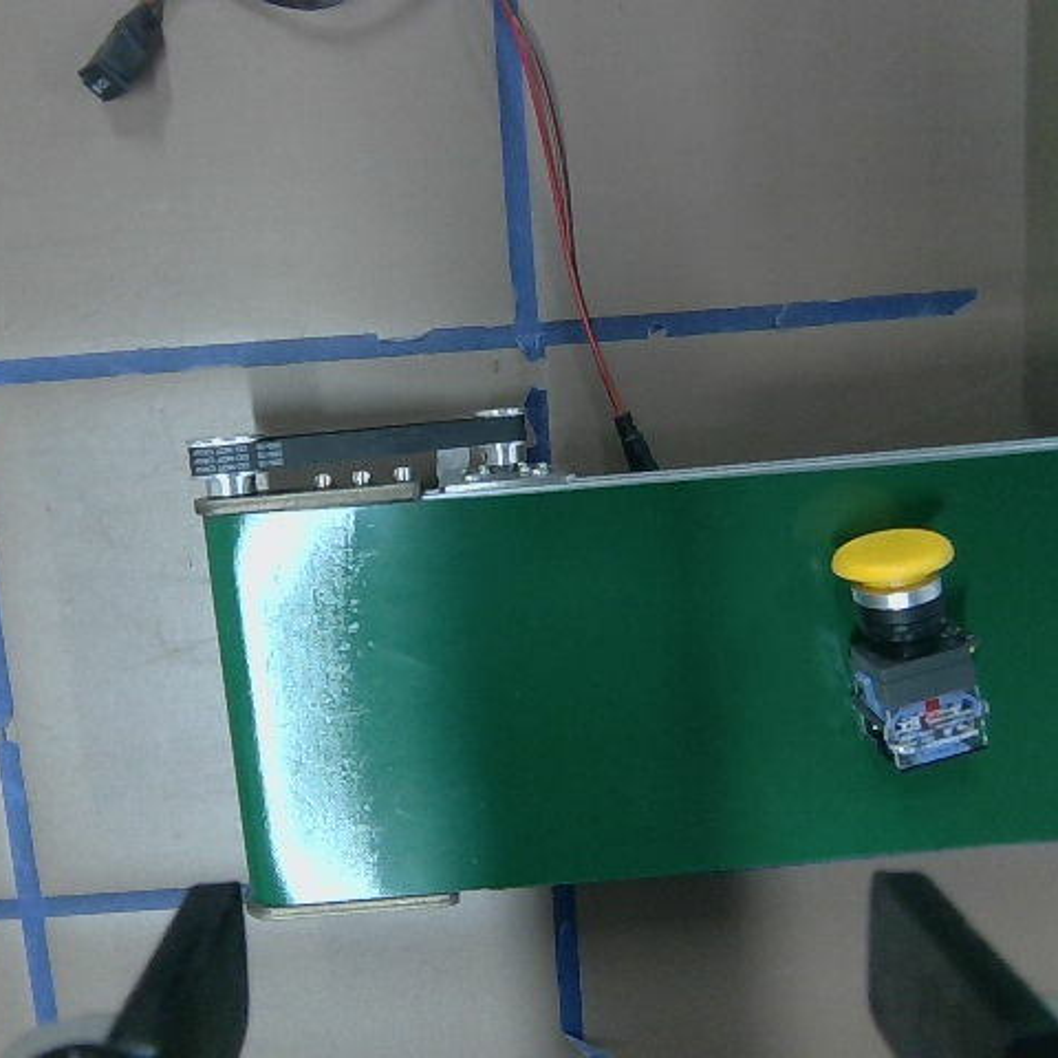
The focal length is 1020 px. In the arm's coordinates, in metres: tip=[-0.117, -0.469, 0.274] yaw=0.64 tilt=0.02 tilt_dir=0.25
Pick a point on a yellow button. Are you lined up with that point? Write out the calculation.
Yellow button: pixel (891, 560)
Spot straight below the gripper: (496, 623)
Error right in the image ≈ 0.134 m
Error up in the image ≈ 0.021 m
Image right, in the arm's axes = (cos(yaw), sin(yaw)) = (cos(0.64), sin(0.64)) = (0.802, 0.597)
Image up, in the arm's axes = (-sin(yaw), cos(yaw)) = (-0.597, 0.802)
Move = error right * image right + error up * image up = 0.134 * (0.802, 0.597) + 0.021 * (-0.597, 0.802) = (0.095, 0.097) m
Goal = tip + move = (-0.117, -0.469) + (0.095, 0.097) = (-0.022, -0.372) m
Distance to move = sqrt(0.095^2 + 0.097^2) = 0.136 m
Lined up (within 0.02 m)? 0.136 >= 0.02, so no
